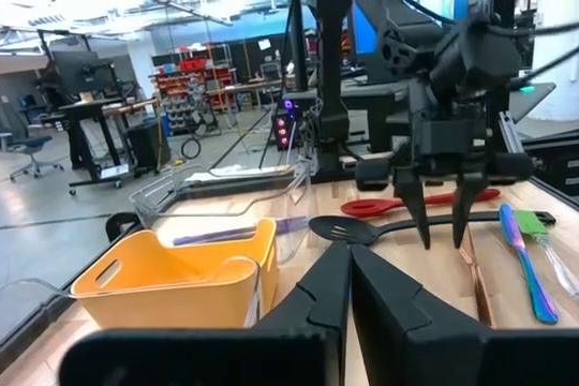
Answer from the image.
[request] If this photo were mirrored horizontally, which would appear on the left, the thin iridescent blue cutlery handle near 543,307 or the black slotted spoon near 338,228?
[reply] the thin iridescent blue cutlery handle
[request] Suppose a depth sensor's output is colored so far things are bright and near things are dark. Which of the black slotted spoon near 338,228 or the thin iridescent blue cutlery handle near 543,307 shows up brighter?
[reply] the black slotted spoon
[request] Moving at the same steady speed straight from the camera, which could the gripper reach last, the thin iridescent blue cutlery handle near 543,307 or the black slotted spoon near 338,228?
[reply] the black slotted spoon
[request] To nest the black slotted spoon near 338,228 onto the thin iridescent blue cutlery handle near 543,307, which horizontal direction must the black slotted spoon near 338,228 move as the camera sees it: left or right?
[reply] right
